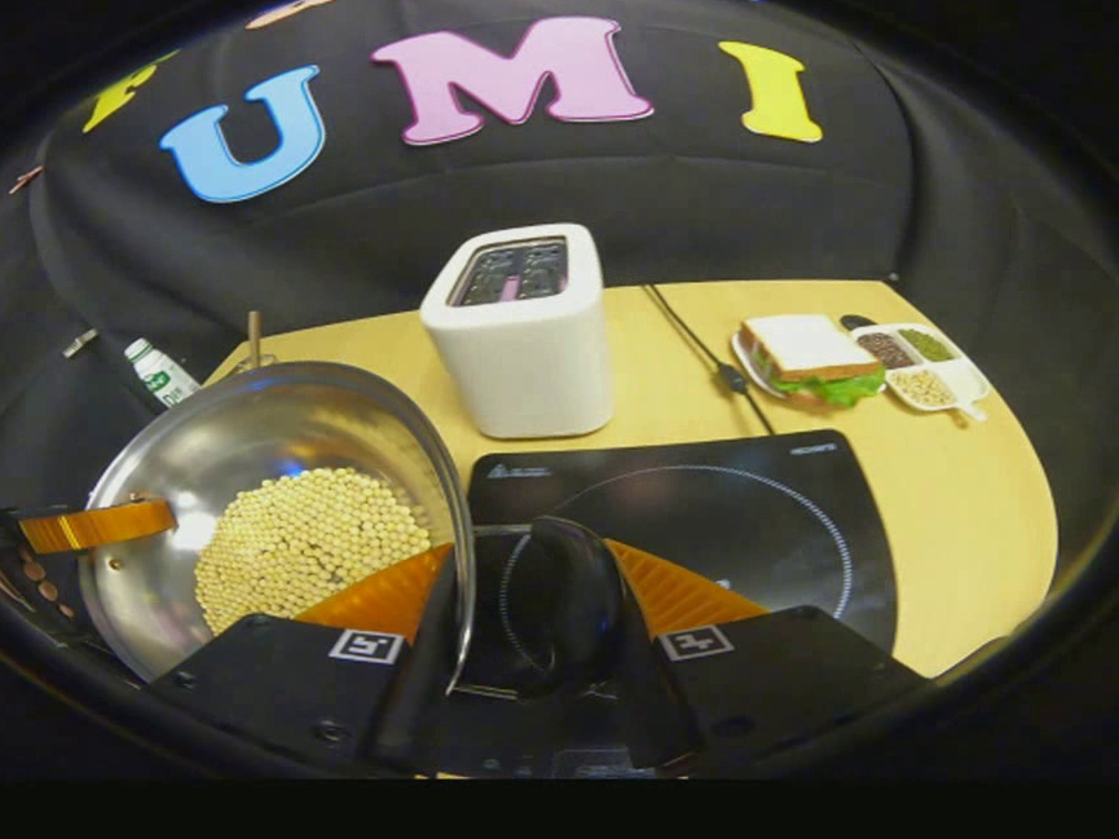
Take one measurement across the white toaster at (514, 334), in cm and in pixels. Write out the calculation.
True span ≈ 10.8 cm
Endpoints: (434, 342), (605, 326)
Span in pixels = √((605 - 434)² + (342 - 326)²) = 172 px
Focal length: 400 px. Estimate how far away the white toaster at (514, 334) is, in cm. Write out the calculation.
Distance = focal length · true span / span in pixels = 400 · 10.8 / 172 = 25.1 cm
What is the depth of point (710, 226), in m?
0.475
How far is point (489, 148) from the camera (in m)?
0.407
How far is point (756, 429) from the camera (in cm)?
27.3
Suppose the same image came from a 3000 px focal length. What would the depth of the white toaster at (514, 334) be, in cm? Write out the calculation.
Distance = focal length · true span / span in pixels = 3000 · 10.8 / 172 = 188.4 cm
